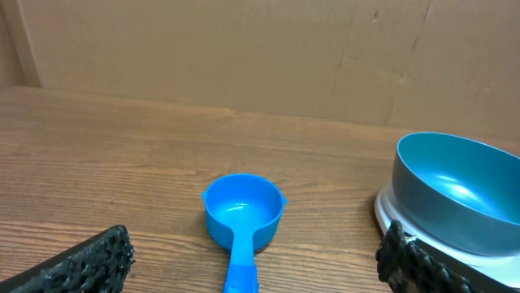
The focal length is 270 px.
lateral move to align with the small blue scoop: left: 0.02 m
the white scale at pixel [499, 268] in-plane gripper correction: right: 0.24 m, then down: 0.16 m
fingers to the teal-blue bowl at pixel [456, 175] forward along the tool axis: 0.23 m
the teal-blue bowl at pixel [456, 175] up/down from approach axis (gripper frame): down: 0.12 m
